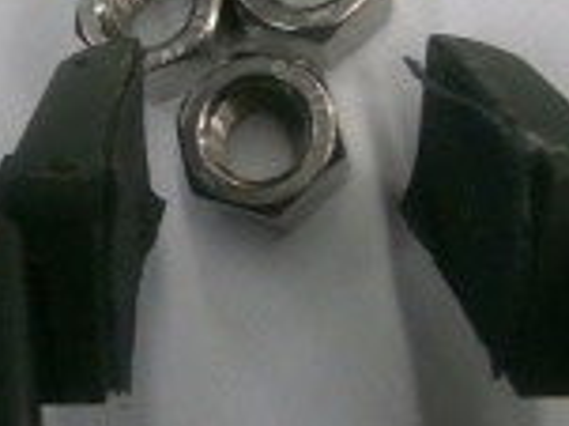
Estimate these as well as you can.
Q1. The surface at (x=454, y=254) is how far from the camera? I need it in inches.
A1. 3.6 in from the camera.

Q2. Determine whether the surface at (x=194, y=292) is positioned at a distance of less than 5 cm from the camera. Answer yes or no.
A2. no

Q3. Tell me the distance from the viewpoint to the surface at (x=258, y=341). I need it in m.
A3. About 0.111 m from the camera.

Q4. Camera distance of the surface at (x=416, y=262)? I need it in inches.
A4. Looks like 4.3 in.

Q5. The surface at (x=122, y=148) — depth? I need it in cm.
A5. Depth: 8.2 cm.

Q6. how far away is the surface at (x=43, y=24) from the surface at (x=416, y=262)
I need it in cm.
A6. About 6.7 cm apart.

